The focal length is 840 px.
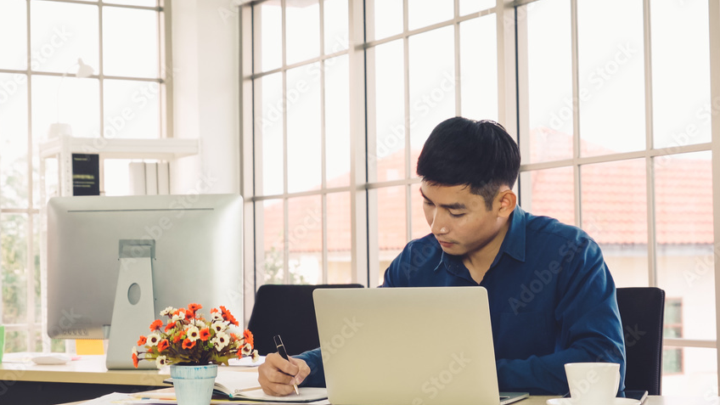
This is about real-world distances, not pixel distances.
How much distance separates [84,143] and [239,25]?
1423 millimetres

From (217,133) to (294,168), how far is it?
2.04ft

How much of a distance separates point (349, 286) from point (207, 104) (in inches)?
121

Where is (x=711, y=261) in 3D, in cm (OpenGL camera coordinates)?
(141, -23, -336)

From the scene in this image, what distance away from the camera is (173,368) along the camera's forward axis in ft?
5.14

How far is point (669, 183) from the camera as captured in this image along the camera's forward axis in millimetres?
3545

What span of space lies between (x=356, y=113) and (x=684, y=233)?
209 cm

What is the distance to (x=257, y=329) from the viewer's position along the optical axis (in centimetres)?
275

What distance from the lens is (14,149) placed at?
5.41 m

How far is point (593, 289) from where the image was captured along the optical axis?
1807mm

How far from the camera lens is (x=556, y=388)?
5.56 ft

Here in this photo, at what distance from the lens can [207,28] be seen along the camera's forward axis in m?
5.64

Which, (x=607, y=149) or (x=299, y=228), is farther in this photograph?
(x=299, y=228)

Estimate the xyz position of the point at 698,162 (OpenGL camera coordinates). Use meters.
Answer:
(1.38, 0.16, -3.43)

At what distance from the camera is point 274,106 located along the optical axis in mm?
5611

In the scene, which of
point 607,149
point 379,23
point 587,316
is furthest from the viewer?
point 379,23

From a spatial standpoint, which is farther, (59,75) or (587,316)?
(59,75)

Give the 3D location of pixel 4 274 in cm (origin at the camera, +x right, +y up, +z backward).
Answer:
(-230, -47, -539)

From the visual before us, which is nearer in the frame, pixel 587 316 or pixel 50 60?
pixel 587 316

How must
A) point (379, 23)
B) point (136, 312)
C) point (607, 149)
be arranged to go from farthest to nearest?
point (379, 23) → point (607, 149) → point (136, 312)

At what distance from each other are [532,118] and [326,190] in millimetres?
1520

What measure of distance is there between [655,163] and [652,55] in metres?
0.46

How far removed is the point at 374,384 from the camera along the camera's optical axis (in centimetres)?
153
